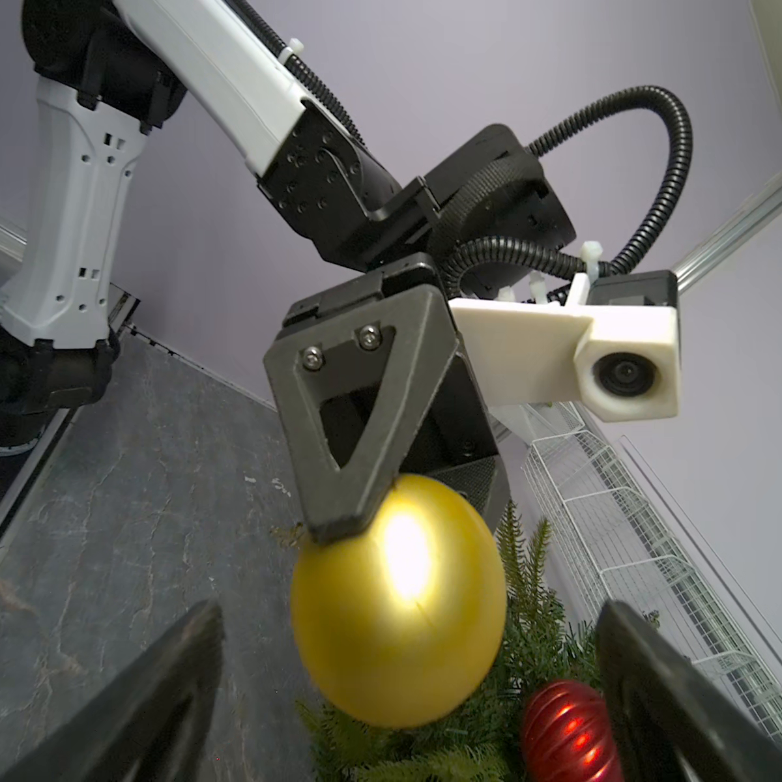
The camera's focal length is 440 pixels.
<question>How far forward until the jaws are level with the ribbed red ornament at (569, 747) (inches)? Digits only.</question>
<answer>2.5</answer>
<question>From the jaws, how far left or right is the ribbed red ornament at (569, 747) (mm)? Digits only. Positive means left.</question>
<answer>-85</answer>
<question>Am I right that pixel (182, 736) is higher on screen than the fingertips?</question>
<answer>no</answer>
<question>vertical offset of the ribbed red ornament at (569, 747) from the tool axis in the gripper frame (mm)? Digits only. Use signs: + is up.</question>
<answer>-176</answer>
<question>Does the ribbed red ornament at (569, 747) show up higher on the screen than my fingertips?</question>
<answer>no</answer>
